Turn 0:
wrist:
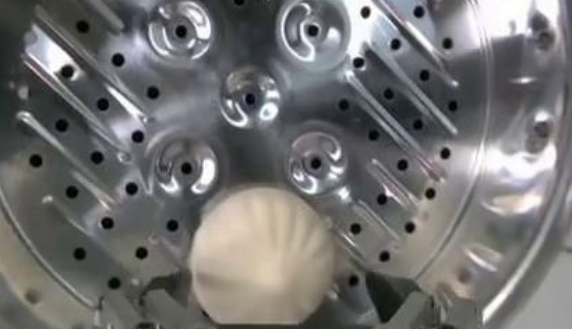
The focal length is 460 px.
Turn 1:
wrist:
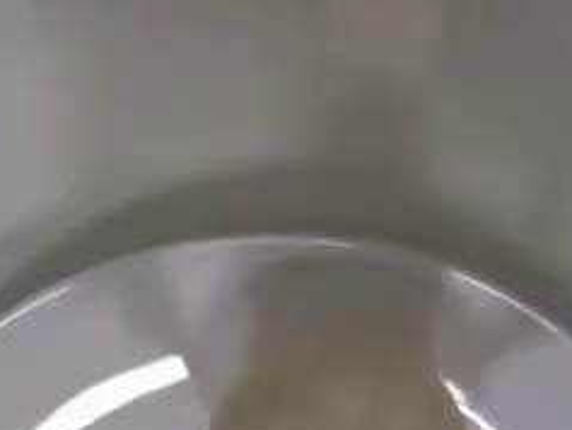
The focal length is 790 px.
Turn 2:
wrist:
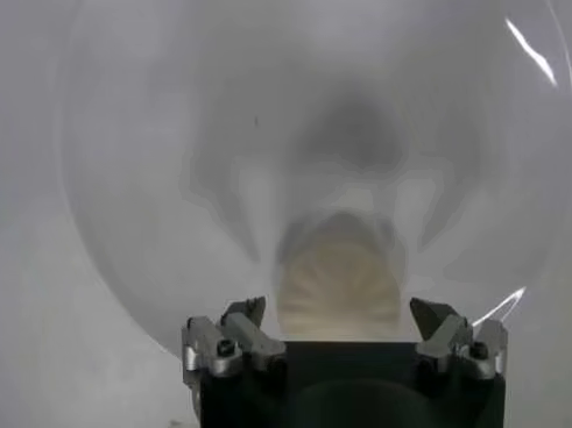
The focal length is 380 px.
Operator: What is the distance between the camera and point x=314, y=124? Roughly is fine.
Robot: 24 cm.
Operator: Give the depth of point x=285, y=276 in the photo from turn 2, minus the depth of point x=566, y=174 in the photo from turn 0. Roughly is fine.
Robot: 5 cm.
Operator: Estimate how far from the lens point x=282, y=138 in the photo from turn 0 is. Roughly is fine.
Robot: 26 cm.
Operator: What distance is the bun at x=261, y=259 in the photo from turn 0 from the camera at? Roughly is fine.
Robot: 23 cm.
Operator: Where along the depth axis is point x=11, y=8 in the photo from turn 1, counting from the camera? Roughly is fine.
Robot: 27 cm.
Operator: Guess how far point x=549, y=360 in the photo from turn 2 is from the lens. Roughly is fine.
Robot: 28 cm.
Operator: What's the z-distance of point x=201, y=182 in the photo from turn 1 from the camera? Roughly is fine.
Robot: 27 cm.
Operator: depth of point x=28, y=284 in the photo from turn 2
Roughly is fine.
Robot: 26 cm.
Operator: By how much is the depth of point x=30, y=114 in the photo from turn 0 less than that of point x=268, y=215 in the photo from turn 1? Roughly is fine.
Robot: 4 cm.
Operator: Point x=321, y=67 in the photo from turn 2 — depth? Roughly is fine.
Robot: 24 cm.
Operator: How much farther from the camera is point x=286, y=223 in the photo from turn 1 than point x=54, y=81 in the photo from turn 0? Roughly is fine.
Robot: 4 cm.
